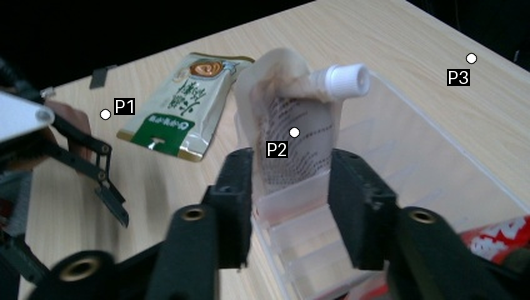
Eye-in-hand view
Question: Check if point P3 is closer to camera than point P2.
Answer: No.

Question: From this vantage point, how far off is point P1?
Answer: Roughly 37.0cm.

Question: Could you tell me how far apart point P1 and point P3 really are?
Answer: Roughly 50.6cm.

